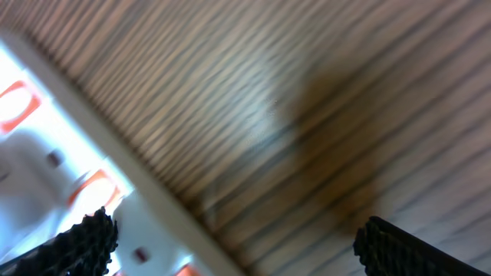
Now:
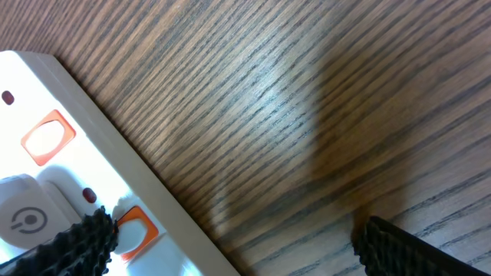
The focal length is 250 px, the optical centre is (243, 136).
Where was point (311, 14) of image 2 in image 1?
out of view
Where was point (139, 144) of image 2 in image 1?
[109, 116]
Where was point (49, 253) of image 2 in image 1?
on the gripper
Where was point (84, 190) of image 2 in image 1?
[50, 153]
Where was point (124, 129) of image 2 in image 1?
[95, 101]
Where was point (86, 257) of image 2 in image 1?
on the gripper
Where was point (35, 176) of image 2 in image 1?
[2, 142]
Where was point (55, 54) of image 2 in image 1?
[27, 30]
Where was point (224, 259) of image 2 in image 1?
[194, 225]
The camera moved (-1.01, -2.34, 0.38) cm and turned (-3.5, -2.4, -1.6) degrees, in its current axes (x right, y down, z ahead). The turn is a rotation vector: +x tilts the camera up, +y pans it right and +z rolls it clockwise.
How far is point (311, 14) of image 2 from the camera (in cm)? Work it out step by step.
In image 1: out of view, so can't triangulate
Depth ≈ 9.1 cm
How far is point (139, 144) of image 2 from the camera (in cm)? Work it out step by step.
In image 1: (109, 116)
Lens distortion: small
With the camera's turn undone = (109, 116) rotated by (3.5, 2.4, 1.6) degrees = (122, 98)
Shift in y = 98 - 144 = -46 px
Pixels from centre = 98 - 136 = -38 px
Depth = (focal length * move down - pixels from centre * move ahead) / shift = (250 * (-2.34) - (-38) * 0.38) / (-46) = (-585 - (-14.44)) / (-46) = -570.56 / (-46) = 12.4 cm
